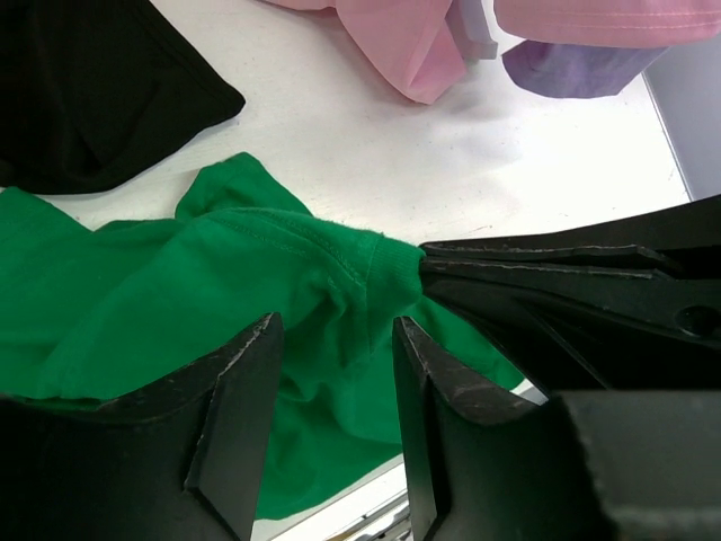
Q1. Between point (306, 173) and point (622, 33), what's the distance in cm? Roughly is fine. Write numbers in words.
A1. twenty-two centimetres

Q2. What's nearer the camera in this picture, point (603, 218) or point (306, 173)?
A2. point (306, 173)

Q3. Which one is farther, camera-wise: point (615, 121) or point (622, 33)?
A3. point (615, 121)

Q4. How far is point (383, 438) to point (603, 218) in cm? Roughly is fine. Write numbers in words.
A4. thirty-seven centimetres

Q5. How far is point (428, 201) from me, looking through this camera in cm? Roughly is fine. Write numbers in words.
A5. forty centimetres

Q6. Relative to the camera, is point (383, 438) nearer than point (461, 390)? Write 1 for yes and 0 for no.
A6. 0

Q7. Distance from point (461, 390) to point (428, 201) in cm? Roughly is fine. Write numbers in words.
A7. thirty-three centimetres

